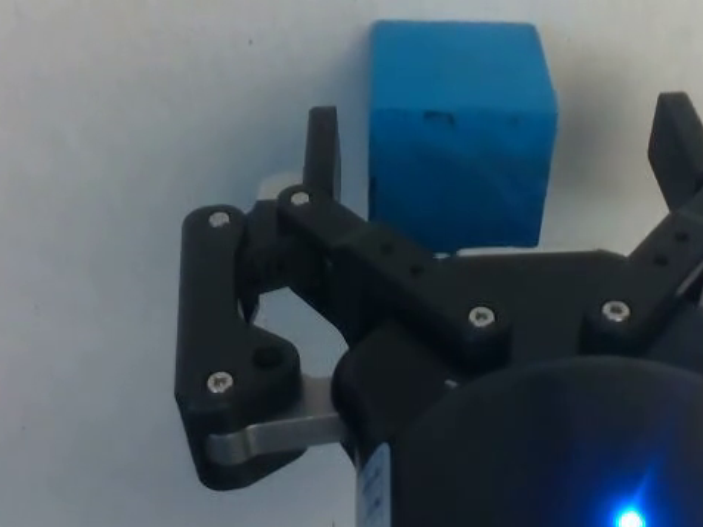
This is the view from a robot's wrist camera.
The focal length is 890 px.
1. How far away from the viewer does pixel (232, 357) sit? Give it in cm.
Looking through the camera, pixel (232, 357) is about 14.6cm away.
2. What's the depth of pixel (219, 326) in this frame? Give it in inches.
Measured from the camera, pixel (219, 326) is 6.0in away.
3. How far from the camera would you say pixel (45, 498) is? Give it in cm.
Along the camera's viewing axis, pixel (45, 498) is 43.2cm out.
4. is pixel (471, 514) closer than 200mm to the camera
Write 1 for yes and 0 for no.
1
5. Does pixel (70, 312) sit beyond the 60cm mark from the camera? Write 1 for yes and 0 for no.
0
